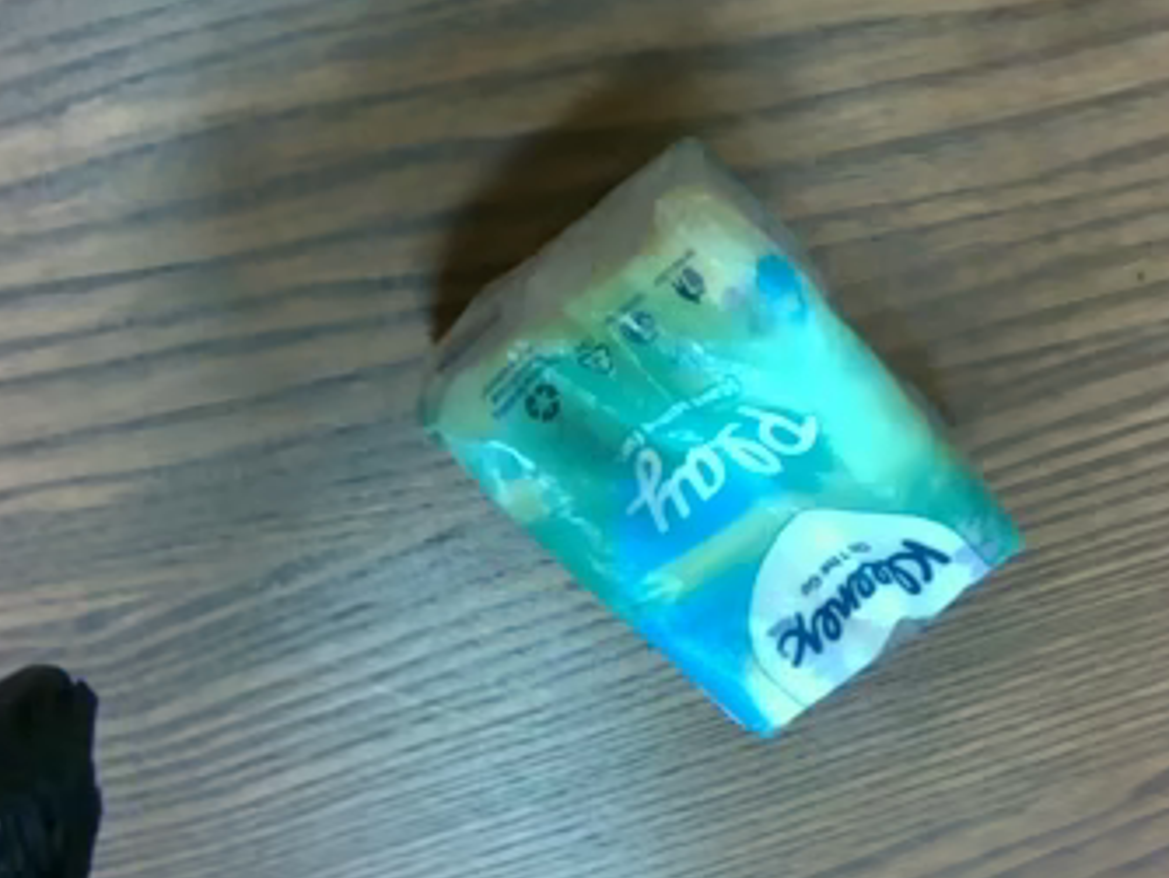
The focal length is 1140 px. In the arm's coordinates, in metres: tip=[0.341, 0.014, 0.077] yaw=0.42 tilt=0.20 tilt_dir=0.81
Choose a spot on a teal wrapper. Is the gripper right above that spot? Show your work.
Teal wrapper: pixel (670, 411)
Where the gripper would land: (615, 452)
Error right in the image ≈ 0.007 m
Error up in the image ≈ 0.006 m
Image right, in the arm's axes = (cos(yaw), sin(yaw)) = (cos(0.42), sin(0.42)) = (0.913, 0.408)
Image up, in the arm's axes = (-sin(yaw), cos(yaw)) = (-0.408, 0.913)
Move = error right × image right + error up × image up = 0.007 × (0.913, 0.408) + 0.006 × (-0.408, 0.913) = (0.004, 0.008) m
New position = tip + move = (0.341, 0.014) + (0.004, 0.008) = (0.345, 0.022) m
Distance to move = √(0.004² + 0.008²) = 0.009 m
Lined up (within 0.02 m)? 0.009 < 0.02, so yes
